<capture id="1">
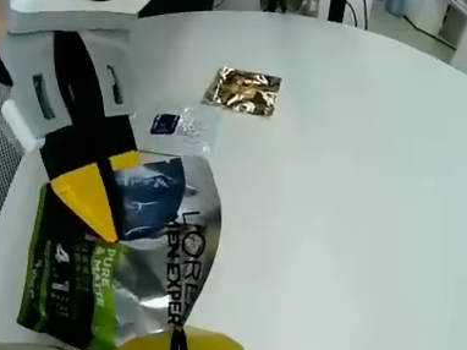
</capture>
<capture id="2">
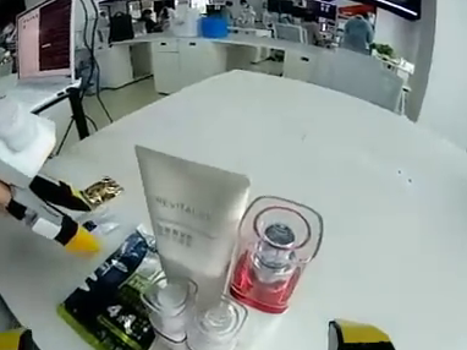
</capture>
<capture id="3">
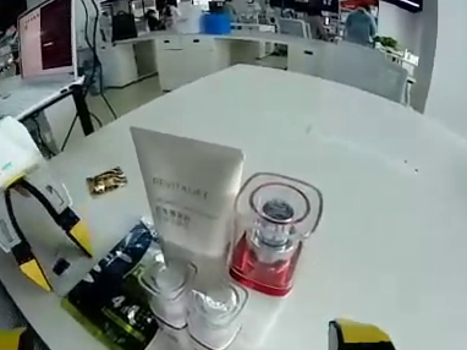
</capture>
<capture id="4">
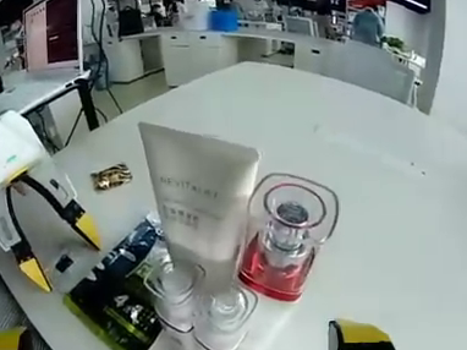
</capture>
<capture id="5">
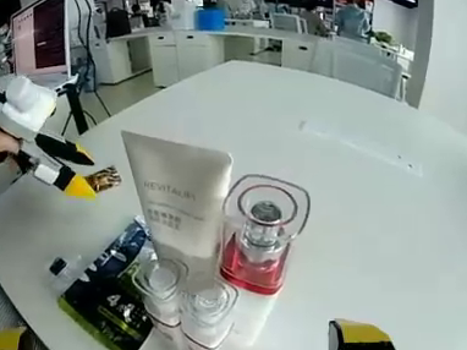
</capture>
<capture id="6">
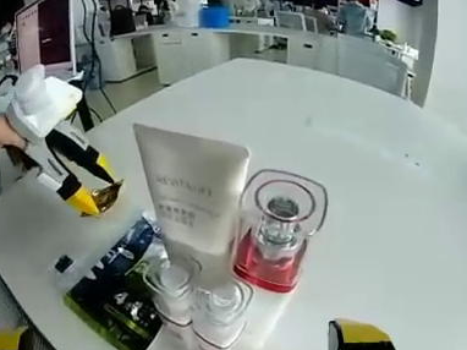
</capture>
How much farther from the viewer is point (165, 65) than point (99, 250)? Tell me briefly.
By about 248.5 centimeters.

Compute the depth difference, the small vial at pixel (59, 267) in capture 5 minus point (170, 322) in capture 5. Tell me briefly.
Roughly 10.5 centimeters.

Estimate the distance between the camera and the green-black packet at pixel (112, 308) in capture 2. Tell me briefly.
21.8 centimeters.

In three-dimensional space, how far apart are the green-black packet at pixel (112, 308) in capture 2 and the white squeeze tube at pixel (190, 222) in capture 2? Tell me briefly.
Straight line: 17.5 centimeters.

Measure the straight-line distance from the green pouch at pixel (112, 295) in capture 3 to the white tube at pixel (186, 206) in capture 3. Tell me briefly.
I'd say 17.5 centimeters.

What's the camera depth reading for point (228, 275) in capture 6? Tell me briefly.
Close to 13.1 centimeters.

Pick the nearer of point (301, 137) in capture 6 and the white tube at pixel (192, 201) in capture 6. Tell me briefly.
Going with the white tube at pixel (192, 201) in capture 6.

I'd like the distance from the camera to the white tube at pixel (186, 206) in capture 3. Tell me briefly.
I'd say 12.7 centimeters.

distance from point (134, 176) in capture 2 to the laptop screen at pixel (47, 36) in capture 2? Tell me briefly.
Looks like 45.2 centimeters.

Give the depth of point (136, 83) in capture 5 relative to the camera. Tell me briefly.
Roughly 315.2 centimeters from the viewpoint.

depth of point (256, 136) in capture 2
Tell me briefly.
It's 55.6 centimeters away.

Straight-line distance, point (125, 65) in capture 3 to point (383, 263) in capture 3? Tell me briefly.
About 363.9 centimeters apart.

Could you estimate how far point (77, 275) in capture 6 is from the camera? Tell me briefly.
23.8 centimeters, roughly.

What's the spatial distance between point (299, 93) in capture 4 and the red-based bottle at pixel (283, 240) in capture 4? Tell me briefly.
roughly 72.8 centimeters

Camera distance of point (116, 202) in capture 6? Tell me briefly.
Roughly 33.9 centimeters from the viewpoint.

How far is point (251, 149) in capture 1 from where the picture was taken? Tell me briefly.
It's roughly 19.9 centimeters from the lens.

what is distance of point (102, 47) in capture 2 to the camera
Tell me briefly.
Its depth is about 286.2 centimeters.

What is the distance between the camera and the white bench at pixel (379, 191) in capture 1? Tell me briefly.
18.3 centimeters, roughly.

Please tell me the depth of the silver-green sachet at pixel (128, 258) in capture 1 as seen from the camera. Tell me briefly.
Maybe 12.3 centimeters.

